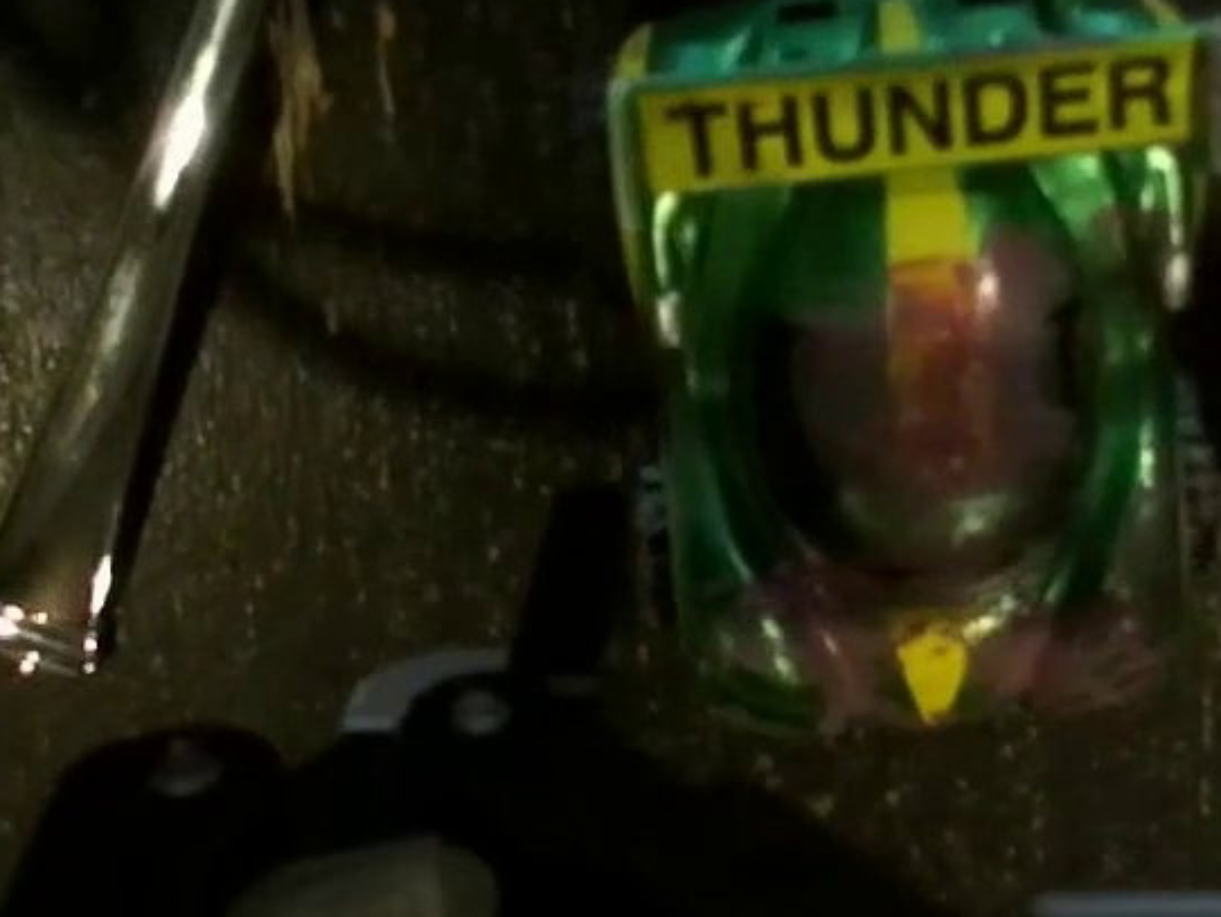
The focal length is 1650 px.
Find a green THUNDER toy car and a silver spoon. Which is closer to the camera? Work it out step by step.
Green THUNDER toy car: pixel (920, 154), depth: about 13.6 cm
Silver spoon: pixel (39, 609), depth: about 19.3 cm
Compare the depths: 13.6 < 19.3
Closer to the camera: green THUNDER toy car
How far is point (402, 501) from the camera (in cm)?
19.2
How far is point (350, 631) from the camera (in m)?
0.197
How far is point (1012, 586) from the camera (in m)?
0.152
